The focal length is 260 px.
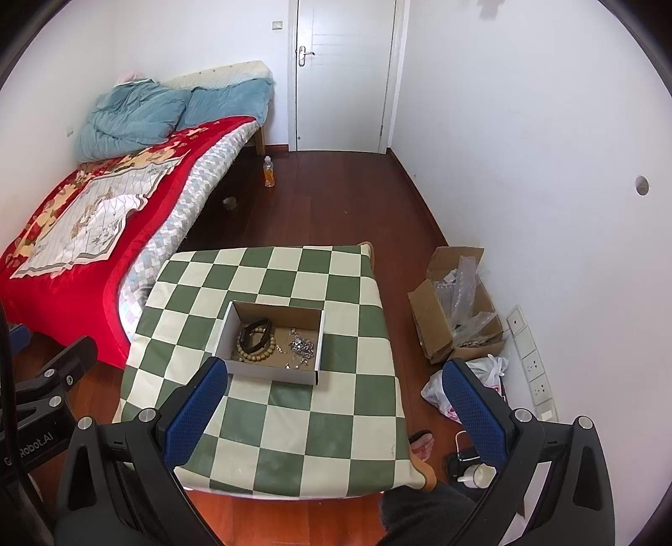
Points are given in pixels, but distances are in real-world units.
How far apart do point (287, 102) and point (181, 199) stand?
164.0 centimetres

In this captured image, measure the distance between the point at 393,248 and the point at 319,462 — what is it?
1187 millimetres

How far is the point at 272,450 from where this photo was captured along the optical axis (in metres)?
0.357

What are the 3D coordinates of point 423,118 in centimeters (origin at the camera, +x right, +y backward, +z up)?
(60.7, -141.1, 112.8)

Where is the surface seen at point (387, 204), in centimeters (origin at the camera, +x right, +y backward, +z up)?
(35.7, -165.9, 53.9)

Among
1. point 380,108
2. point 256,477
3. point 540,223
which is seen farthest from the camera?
point 380,108

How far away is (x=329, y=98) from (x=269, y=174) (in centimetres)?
94.8

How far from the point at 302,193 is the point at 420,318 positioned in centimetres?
120.4

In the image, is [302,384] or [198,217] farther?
[198,217]

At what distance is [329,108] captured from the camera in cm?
191.6

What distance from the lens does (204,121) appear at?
152.2cm

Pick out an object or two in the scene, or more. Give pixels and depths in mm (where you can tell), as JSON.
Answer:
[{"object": "wooden bead bracelet", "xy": [258, 349]}, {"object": "plastic bag", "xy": [483, 374]}, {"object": "open carton", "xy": [458, 311], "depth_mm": 958}, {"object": "shallow cardboard box", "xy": [269, 373], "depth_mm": 412}, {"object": "red blanket", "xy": [143, 231], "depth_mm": 644}, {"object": "bottle", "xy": [269, 171], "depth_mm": 1664}]

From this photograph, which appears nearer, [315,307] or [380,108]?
[315,307]

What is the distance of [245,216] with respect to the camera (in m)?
1.493

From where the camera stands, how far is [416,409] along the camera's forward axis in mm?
812

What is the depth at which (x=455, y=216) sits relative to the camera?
1.191 meters

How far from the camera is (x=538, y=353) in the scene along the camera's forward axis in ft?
2.025

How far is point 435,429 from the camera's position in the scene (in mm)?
759
